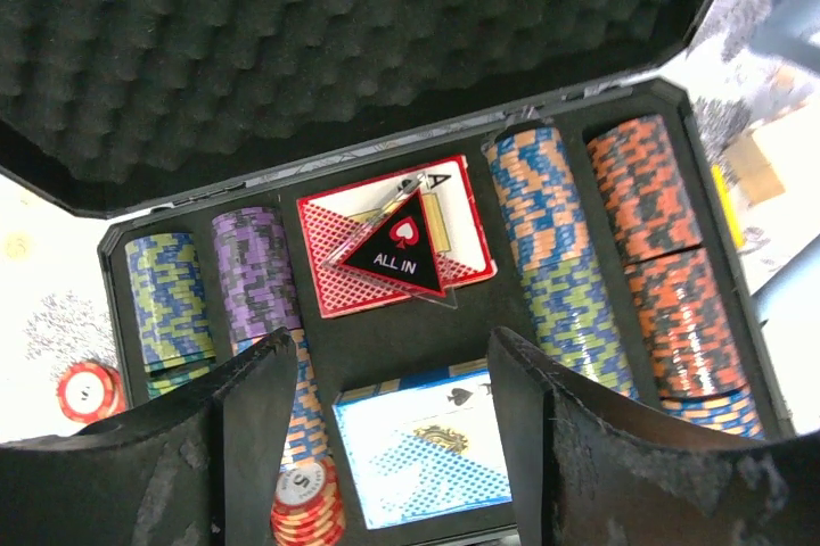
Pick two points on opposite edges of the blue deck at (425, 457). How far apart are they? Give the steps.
Physical size ≈ 6.8 cm
Endpoints: (408, 380), (438, 516)
Size in pixels = √((438 - 408)² + (516 - 380)²) = 139 px
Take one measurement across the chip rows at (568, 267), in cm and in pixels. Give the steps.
Physical size ≈ 3.8 cm
Endpoints: (521, 282), (597, 259)
Size in pixels = √((597 - 521)² + (282 - 259)²) = 79 px
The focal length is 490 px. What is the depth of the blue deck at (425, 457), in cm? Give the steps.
Depth = focal length · physical size / size in pixels = 490 · 6.8 / 139 = 24.0 cm
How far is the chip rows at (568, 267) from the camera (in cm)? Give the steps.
Depth = focal length · physical size / size in pixels = 490 · 3.8 / 79 = 23.6 cm
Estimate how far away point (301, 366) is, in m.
0.251
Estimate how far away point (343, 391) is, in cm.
25.6
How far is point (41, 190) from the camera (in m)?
0.242
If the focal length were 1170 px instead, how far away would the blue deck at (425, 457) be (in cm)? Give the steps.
Depth = focal length · physical size / size in pixels = 1170 · 6.8 / 139 = 57.2 cm
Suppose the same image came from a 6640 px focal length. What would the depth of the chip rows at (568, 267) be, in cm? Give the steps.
Depth = focal length · physical size / size in pixels = 6640 · 3.8 / 79 = 319.4 cm
